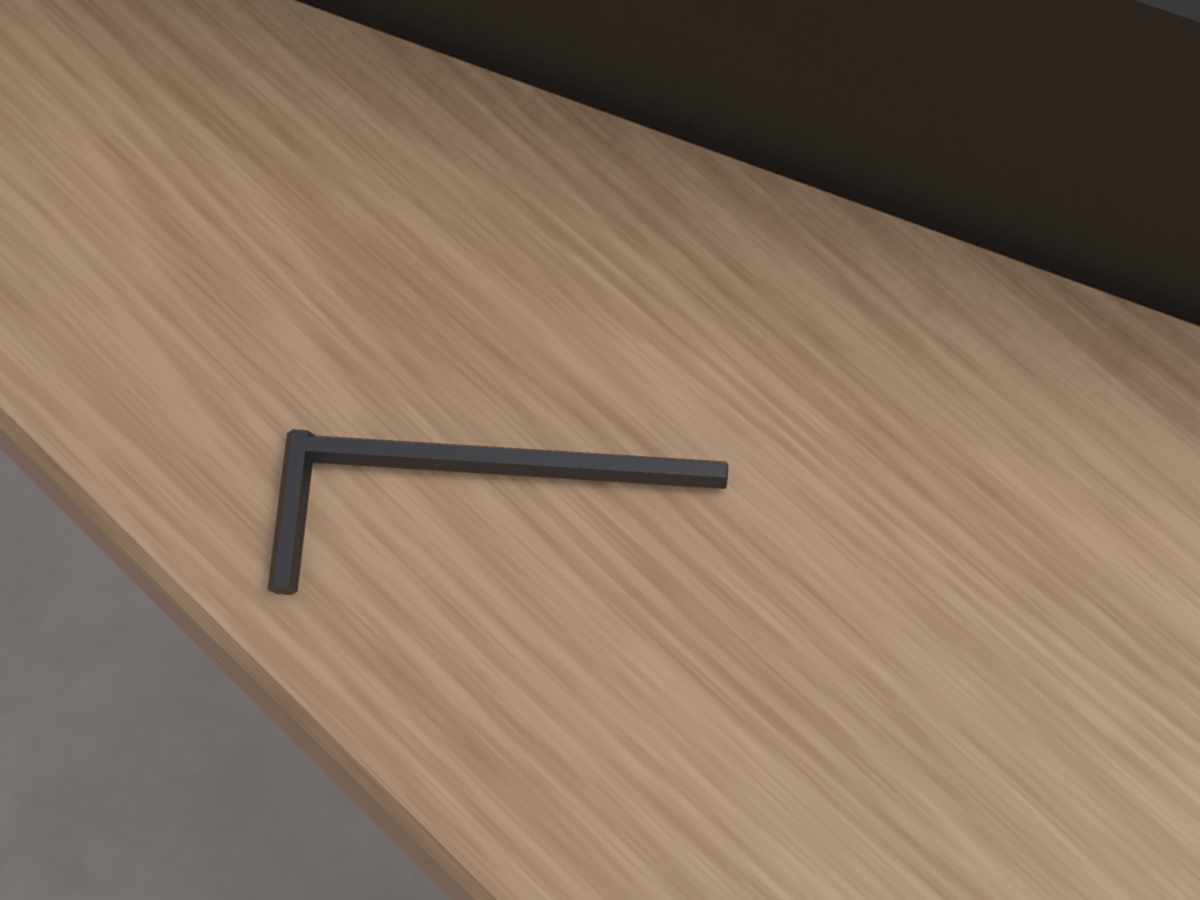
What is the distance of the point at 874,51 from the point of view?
31.4 centimetres

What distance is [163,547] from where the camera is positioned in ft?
1.082

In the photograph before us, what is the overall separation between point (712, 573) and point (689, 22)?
83mm

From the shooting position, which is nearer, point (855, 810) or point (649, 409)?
point (855, 810)

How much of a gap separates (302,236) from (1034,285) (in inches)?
4.64

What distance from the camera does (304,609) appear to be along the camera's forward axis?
326 millimetres

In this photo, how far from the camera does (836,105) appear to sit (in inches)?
13.00

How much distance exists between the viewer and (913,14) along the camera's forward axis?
0.302 metres

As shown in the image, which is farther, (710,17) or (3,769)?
(3,769)

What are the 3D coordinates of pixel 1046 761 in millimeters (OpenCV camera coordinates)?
(66, 46, 320)

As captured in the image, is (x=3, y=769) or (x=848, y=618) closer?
(x=848, y=618)

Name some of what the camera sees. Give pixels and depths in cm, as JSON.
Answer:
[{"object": "hex key", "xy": [452, 460], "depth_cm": 33.2}]

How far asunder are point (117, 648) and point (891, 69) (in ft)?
2.527

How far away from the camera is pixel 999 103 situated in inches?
12.33

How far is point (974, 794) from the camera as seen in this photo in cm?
31.8

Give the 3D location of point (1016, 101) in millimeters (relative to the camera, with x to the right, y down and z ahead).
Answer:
(60, -50, 311)

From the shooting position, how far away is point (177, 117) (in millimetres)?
357

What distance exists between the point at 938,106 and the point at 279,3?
0.116 meters
